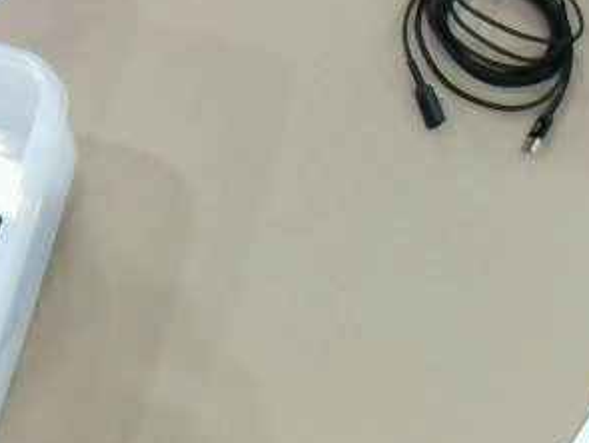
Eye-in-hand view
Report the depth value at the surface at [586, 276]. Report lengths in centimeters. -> Approx. 51.8 centimeters
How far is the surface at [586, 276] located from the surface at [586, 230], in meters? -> Approx. 0.036 meters
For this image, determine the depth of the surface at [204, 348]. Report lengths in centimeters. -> Approx. 51.0 centimeters
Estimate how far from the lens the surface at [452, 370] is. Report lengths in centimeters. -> Approx. 50.2 centimeters
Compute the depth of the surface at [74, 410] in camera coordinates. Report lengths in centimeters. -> Approx. 50.0 centimeters
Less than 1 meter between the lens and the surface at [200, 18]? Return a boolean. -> True
